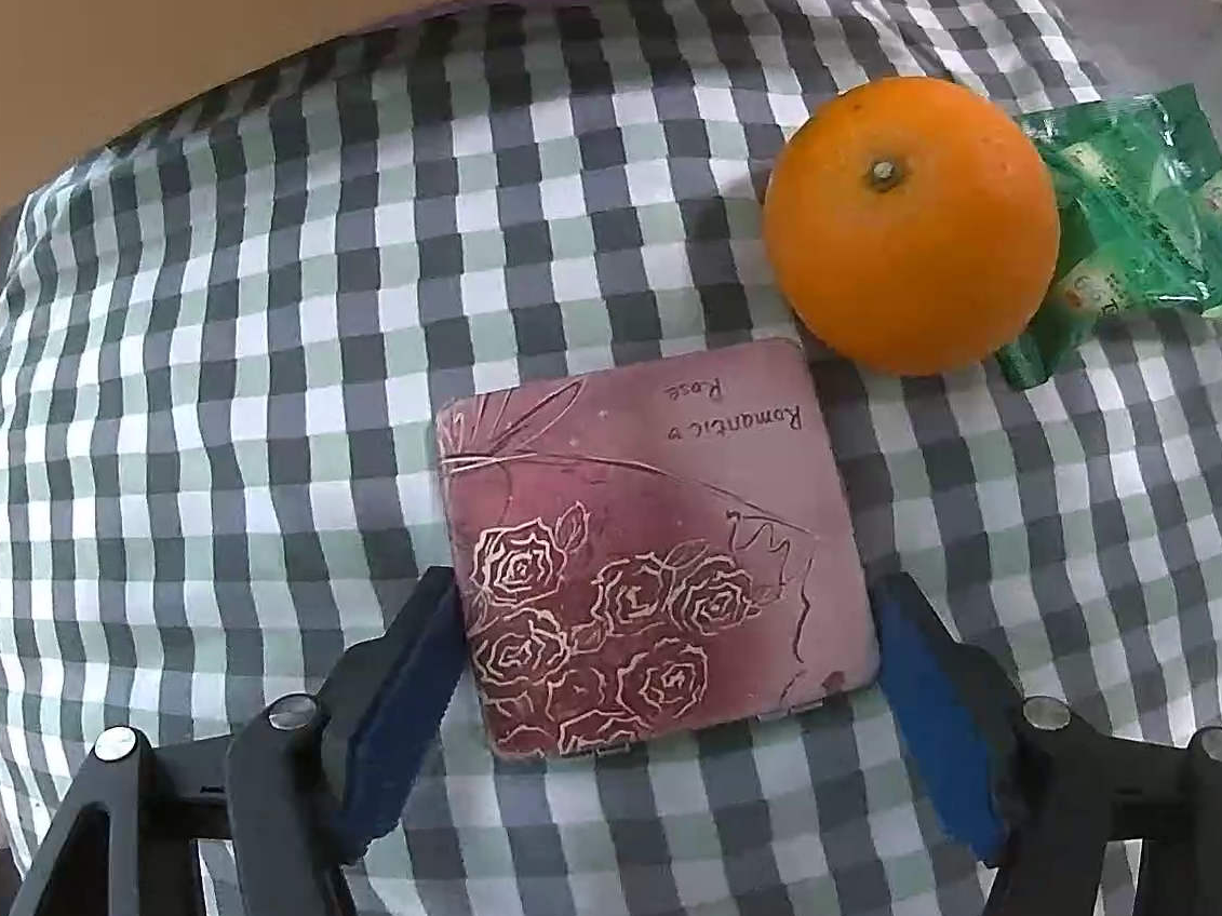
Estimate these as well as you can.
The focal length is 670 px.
Query: In standard pixel coordinates, does the orange at pixel (911, 213) have a larger x-coordinate than the red rose-patterned booklet at pixel (653, 539)?
Result: Yes
Query: Viewed from the camera, which direction does the orange at pixel (911, 213) move if it trades places with the red rose-patterned booklet at pixel (653, 539): right or left?
Result: Left
Query: If I flick the checked cloth at pixel (245, 306) sideways toward whichever left-or-right border of the image is closest, does it go left or right?
Result: Left
Query: Taking the top-left corner as the origin, which would have the maximum y pixel coordinate, the orange at pixel (911, 213) or the red rose-patterned booklet at pixel (653, 539)?
Result: The red rose-patterned booklet
Query: To put the checked cloth at pixel (245, 306) at the image centre by sliding the object itself, should it move left or right?
Result: Right
Query: If each object's y is its pixel distance from the top edge of the image, which is nearer zero, the orange at pixel (911, 213) or the red rose-patterned booklet at pixel (653, 539)?
Result: The orange
